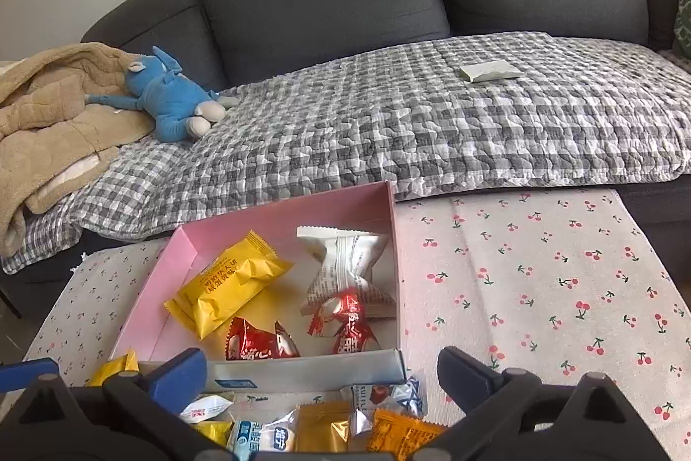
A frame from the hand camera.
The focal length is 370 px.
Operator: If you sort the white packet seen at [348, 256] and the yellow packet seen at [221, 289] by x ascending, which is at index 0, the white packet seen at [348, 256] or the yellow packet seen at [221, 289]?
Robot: the yellow packet
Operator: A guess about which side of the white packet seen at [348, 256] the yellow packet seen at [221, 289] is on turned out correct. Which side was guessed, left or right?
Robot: left
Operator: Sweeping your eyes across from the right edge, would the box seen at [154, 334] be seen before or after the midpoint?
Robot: after
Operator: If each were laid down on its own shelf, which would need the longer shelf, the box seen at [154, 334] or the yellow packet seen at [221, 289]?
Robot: the box
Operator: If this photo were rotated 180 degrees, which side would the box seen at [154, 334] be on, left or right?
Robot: right
